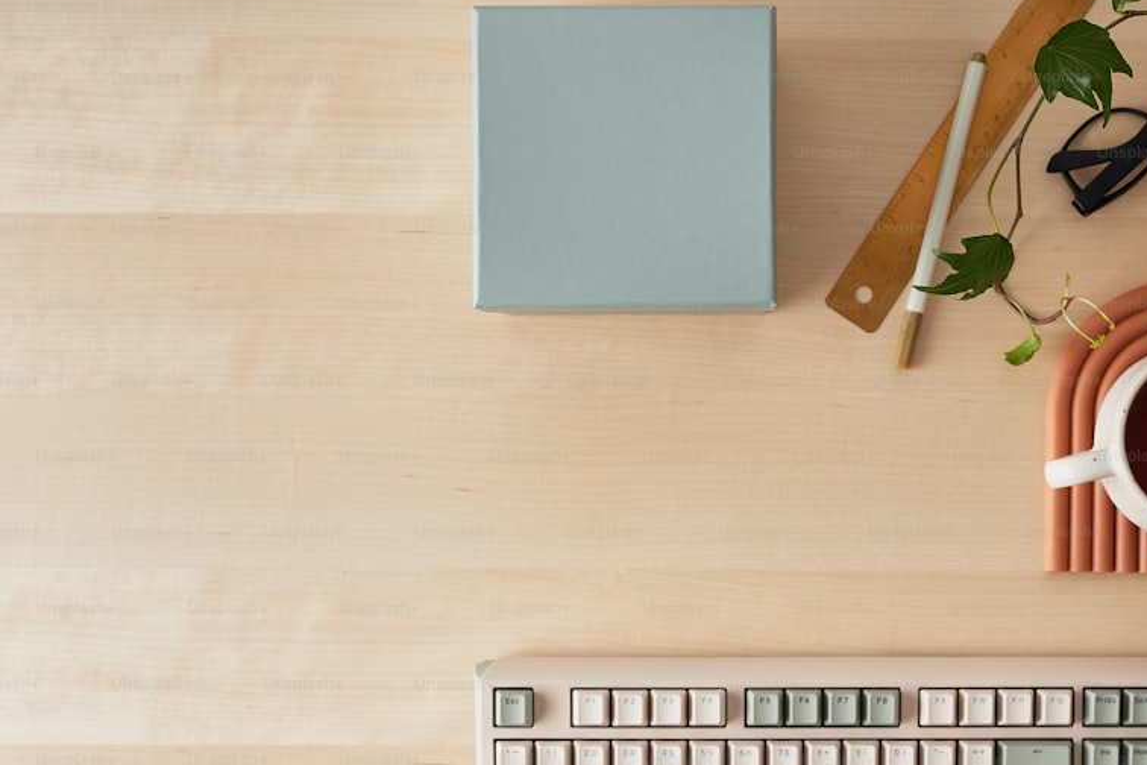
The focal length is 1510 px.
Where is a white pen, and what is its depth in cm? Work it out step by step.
Location: (941, 205)
Edge pixels: (898, 366), (980, 53)
Size in the image = √((980 - 898)² + (366 - 53)²) = 324 px
Physical size ≈ 16.0 cm
Depth = focal length · physical size / size in the image = 1510 · 16.0 / 324 = 74.6 cm
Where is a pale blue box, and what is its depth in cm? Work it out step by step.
Location: (625, 158)
Edge pixels: (619, 9), (631, 307)
Size in the image = √((631 - 619)² + (307 - 9)²) = 298 px
Physical size ≈ 14.0 cm
Depth = focal length · physical size / size in the image = 1510 · 14.0 / 298 = 70.9 cm
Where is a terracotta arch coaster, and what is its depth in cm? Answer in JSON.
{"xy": [1074, 430], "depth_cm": 75.4}
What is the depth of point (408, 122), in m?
0.76
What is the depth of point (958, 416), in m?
0.77
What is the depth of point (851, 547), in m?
0.77
